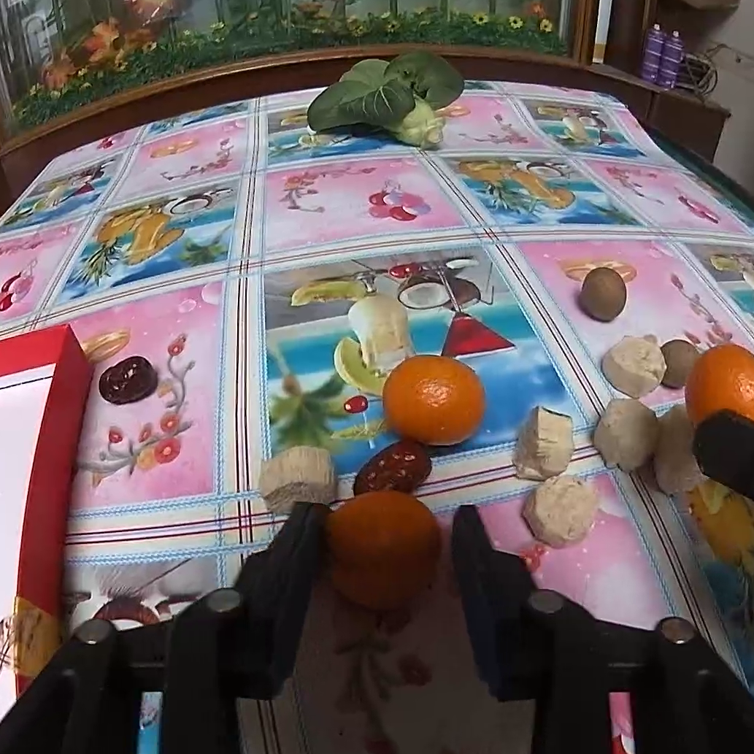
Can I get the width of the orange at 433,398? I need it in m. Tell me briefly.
The orange at 433,398 has a width of 0.034 m.
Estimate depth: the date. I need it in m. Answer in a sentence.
Seen from the camera, the date lies at a depth of 0.142 m.
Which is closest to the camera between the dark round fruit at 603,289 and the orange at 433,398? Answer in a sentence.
In the depth comparison of the dark round fruit at 603,289 and the orange at 433,398, the closer one is the orange.
